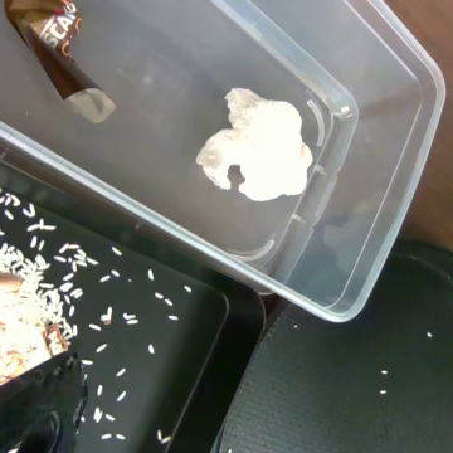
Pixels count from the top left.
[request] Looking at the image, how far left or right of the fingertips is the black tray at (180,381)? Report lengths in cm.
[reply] 7.4 cm to the left
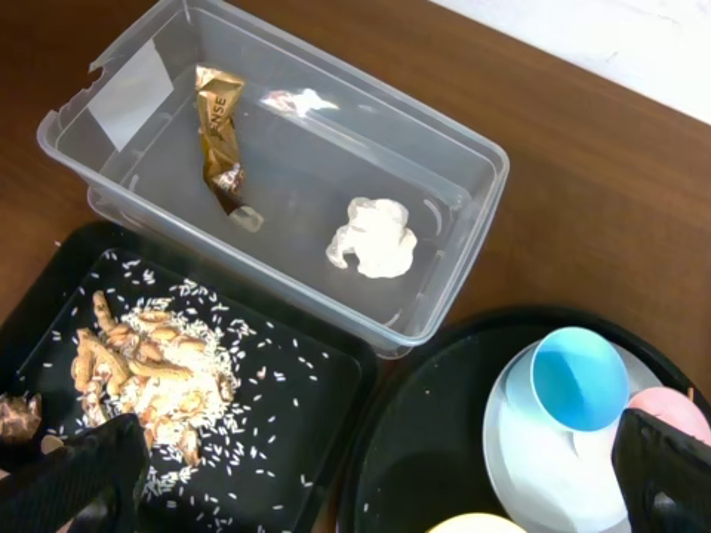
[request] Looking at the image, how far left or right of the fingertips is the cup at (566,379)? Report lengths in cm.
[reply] 14.6 cm to the right
